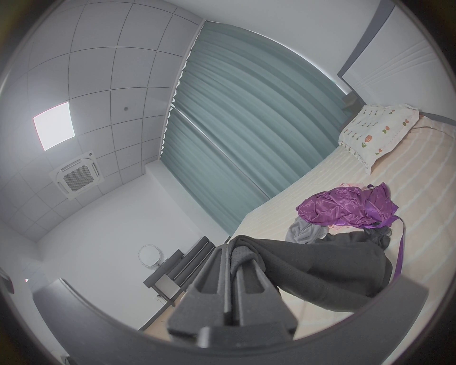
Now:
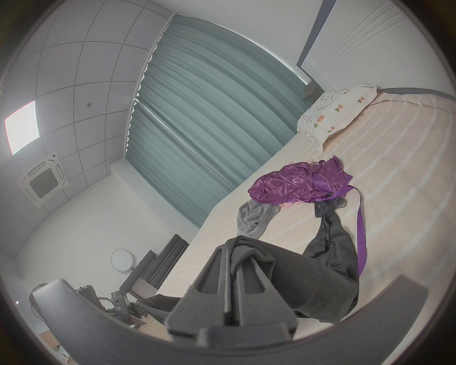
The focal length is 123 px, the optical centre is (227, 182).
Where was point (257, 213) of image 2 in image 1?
[308, 233]
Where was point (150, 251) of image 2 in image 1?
[178, 250]
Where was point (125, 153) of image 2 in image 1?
[160, 155]
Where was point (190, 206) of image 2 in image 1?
[221, 210]
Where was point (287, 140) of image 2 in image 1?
[328, 152]
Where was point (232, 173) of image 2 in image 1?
[267, 181]
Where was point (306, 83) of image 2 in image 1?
[346, 93]
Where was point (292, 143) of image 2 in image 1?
[335, 157]
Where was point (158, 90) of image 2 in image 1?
[194, 97]
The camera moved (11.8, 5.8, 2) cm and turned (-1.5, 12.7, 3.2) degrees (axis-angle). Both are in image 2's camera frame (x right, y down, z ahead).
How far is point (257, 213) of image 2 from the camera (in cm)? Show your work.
In image 1: (308, 233)
Lens distortion: too large to triangulate
Estimated depth ~ 47.9 cm
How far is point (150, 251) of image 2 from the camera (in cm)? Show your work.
In image 1: (178, 250)
Lens distortion: too large to triangulate
Estimated depth ~ 199.5 cm
